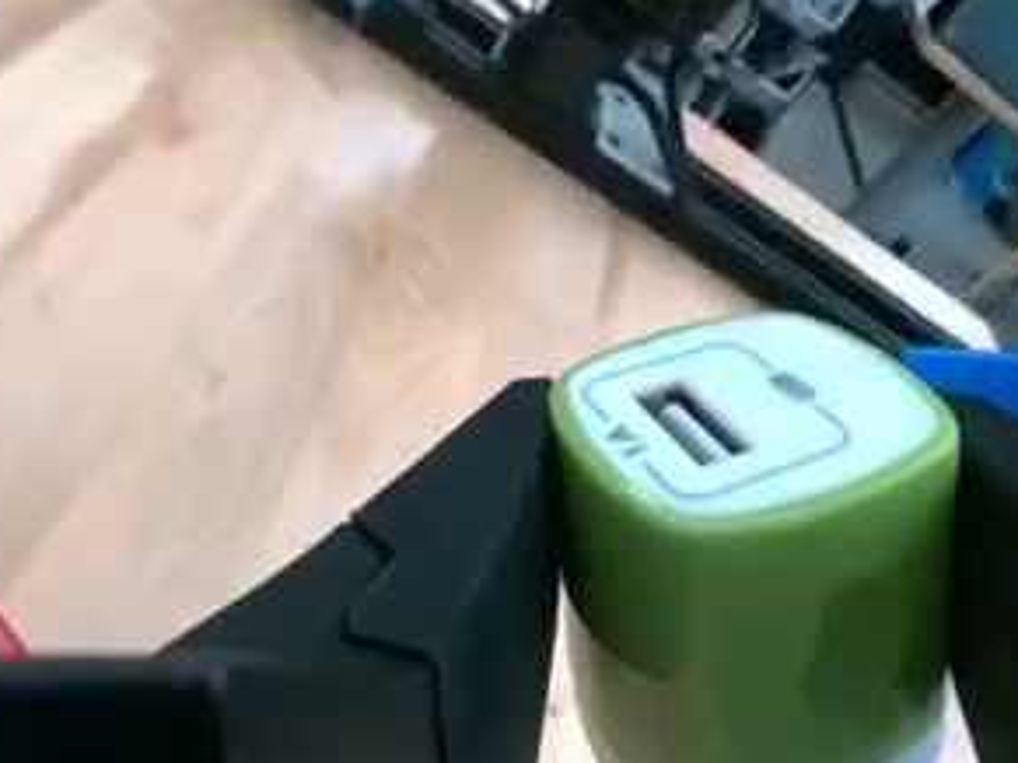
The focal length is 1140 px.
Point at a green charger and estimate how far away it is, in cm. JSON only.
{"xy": [753, 442], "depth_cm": 8.7}
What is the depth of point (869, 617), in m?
0.085
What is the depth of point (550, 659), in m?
0.090
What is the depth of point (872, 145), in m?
3.739
